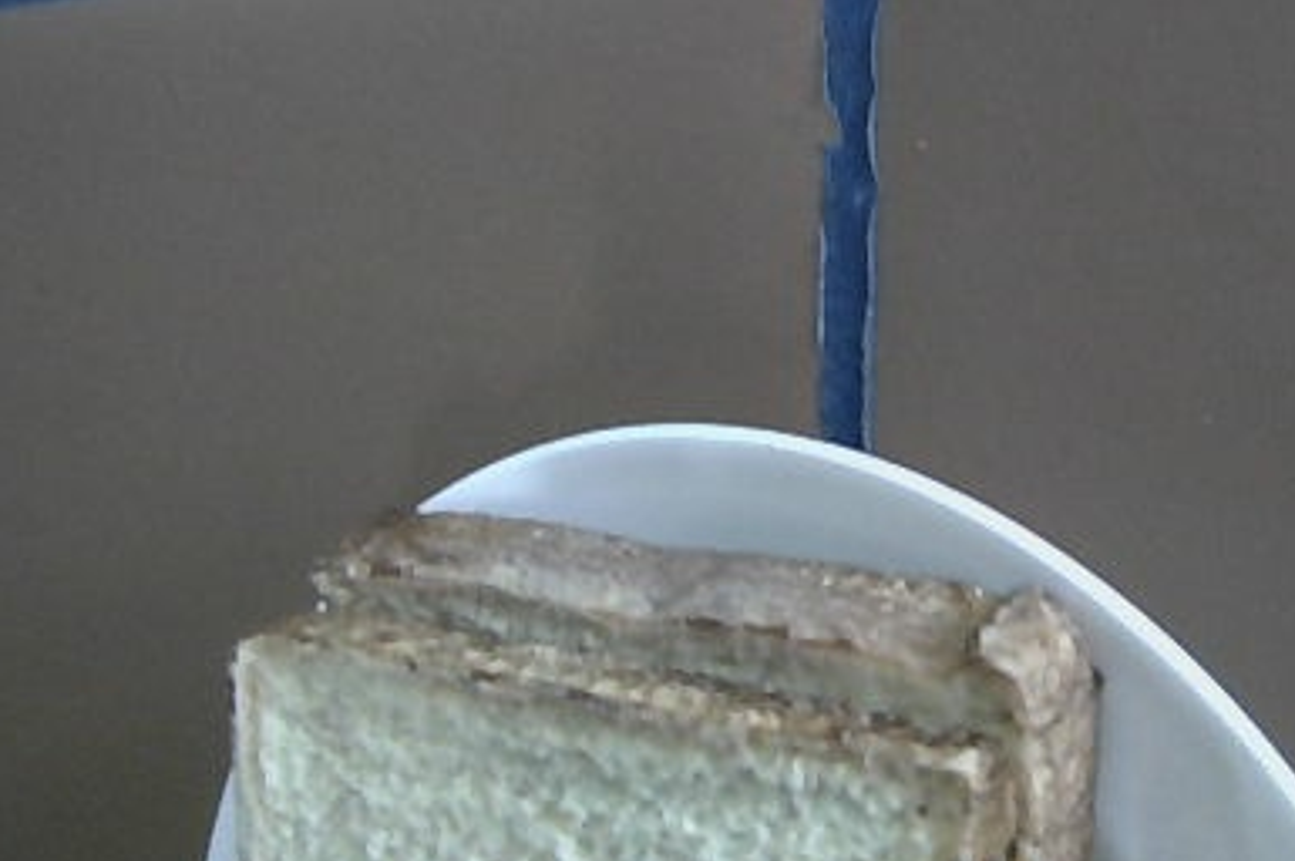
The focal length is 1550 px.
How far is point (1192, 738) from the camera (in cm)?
18.0
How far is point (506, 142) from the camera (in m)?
0.272
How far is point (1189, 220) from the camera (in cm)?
21.2
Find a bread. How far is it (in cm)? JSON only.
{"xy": [728, 822], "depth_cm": 17.5}
